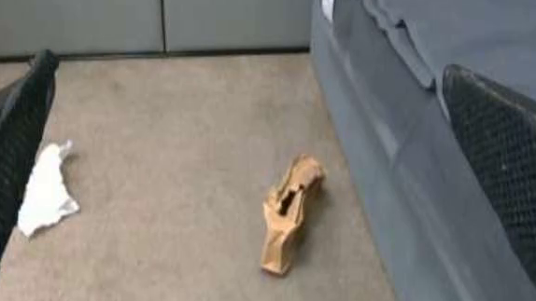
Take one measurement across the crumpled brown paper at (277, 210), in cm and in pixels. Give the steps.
Physical span ≈ 6.3 cm
Endpoints: (263, 205), (304, 220)
Apparent span = √((304 − 263)² + (220 − 205)²) = 44 px
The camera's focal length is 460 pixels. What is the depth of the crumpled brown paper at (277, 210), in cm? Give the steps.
Depth = focal length × physical span ÷ apparent span = 460 × 6.3 ÷ 44 = 65.9 cm
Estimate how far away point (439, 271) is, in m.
0.464
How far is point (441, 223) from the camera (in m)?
0.412
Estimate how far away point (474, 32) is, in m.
0.526
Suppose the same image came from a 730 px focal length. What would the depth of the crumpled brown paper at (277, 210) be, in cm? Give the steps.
Depth = focal length × physical span ÷ apparent span = 730 × 6.3 ÷ 44 = 104.5 cm
